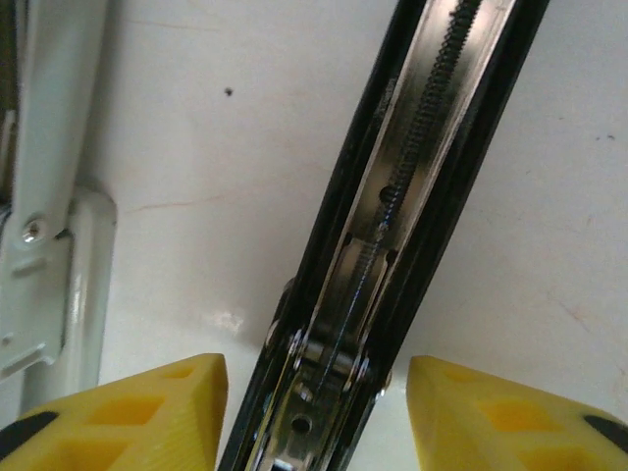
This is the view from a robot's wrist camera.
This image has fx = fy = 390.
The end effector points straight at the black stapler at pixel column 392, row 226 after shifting 1.3 centimeters to the right and 4.2 centimeters up.
